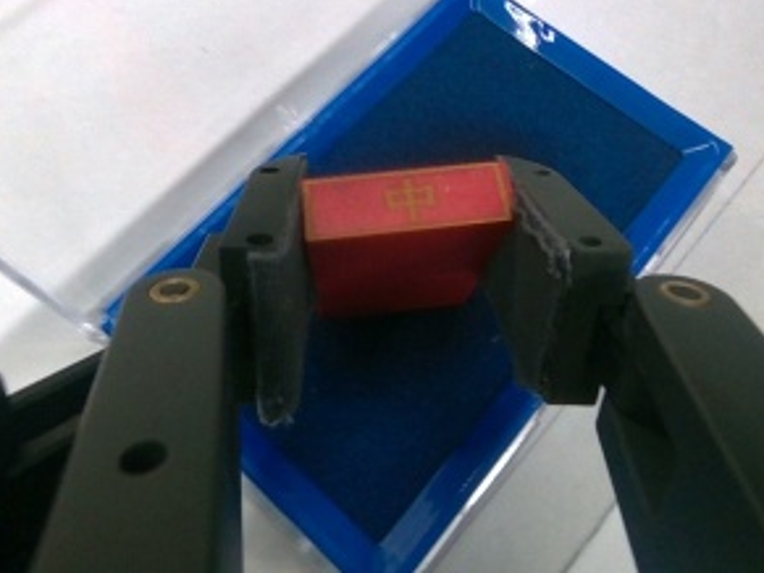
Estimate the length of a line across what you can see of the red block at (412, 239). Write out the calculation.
Physical span ~ 3.1 cm
Endpoints: (307, 250), (508, 230)
Span in pixels = sqrt((508 - 307)**2 + (250 - 230)**2) = 202 px
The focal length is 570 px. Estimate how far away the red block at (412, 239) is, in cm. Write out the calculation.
Distance = focal length * physical span / span in pixels = 570 * 3.1 / 202 = 8.7 cm
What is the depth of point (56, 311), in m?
0.138
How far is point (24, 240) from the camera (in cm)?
14.4
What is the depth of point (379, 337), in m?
0.123
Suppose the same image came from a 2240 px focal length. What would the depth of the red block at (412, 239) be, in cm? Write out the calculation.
Distance = focal length * physical span / span in pixels = 2240 * 3.1 / 202 = 34.4 cm
